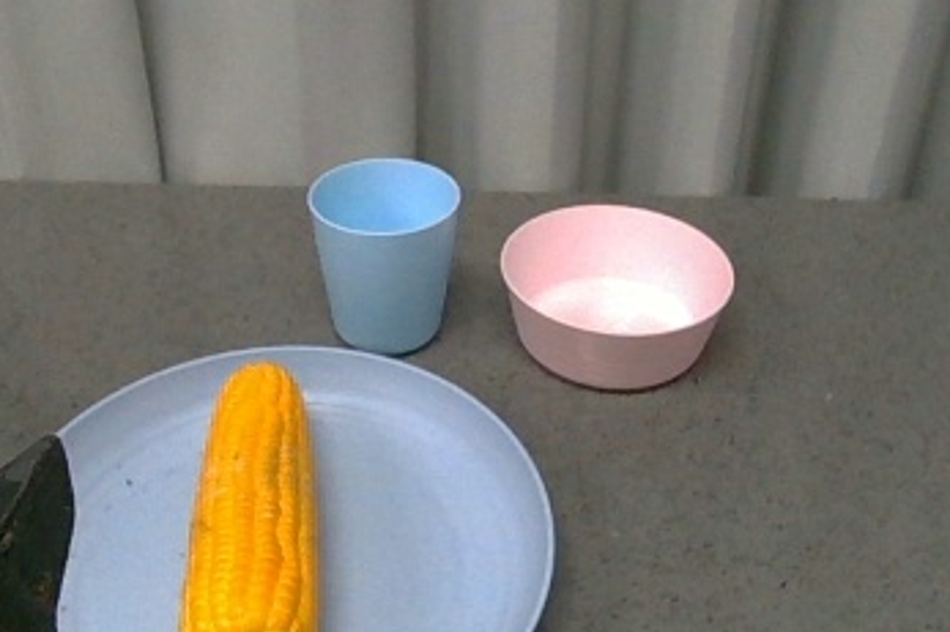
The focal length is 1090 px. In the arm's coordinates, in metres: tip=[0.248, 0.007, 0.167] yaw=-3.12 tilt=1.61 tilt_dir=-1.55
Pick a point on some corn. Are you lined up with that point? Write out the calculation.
Corn: pixel (250, 521)
Spot straight below the gripper: below the picture
Gap right in the picture ~ -0.075 m
Gap up in the picture ~ 0.230 m
Picture right, in the arm's axes = (cos(yaw), sin(yaw)) = (cos(-3.12), sin(-3.12)) = (-1.000, -0.022)
Picture up, in the arm's axes = (-sin(yaw), cos(yaw)) = (0.022, -1.000)
Move = gap right * picture right + gap up * picture up = -0.075 * (-1.000, -0.022) + 0.230 * (0.022, -1.000) = (0.080, -0.228) m
Goal = tip + move = (0.248, 0.007) + (0.080, -0.228) = (0.328, -0.221) m
Distance to move = sqrt(0.080**2 + (-0.228)**2) = 0.242 m
Lined up (within 0.02 m)? 0.242 >= 0.02, so no
